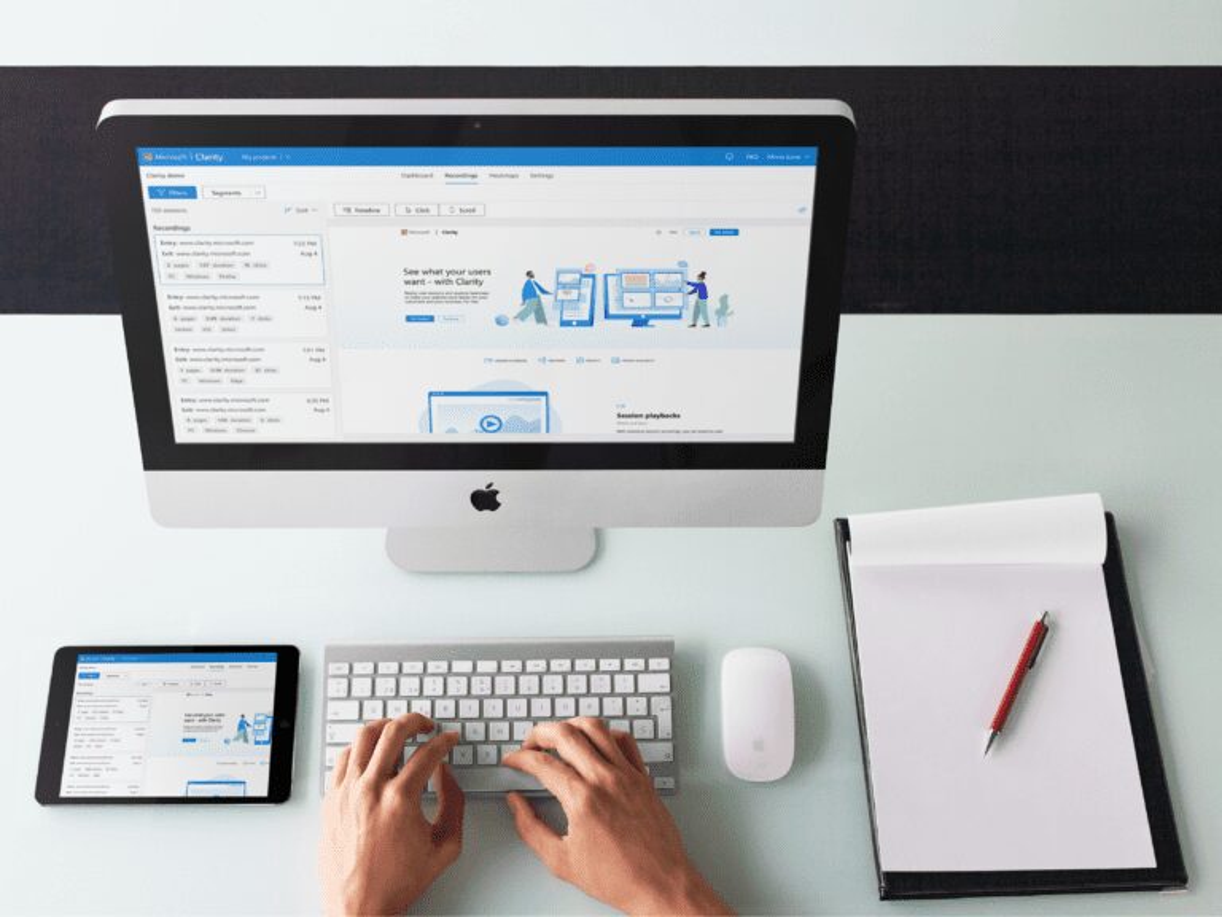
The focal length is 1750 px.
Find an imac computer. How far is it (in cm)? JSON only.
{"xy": [479, 316], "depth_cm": 133.2}
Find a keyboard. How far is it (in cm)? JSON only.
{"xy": [503, 698], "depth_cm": 140.8}
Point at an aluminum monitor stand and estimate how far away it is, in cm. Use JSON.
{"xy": [492, 550], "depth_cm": 149.7}
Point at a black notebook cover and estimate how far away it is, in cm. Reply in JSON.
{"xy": [1144, 764], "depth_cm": 137.9}
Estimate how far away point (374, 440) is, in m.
1.391
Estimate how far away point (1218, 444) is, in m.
1.577
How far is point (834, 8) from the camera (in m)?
1.976
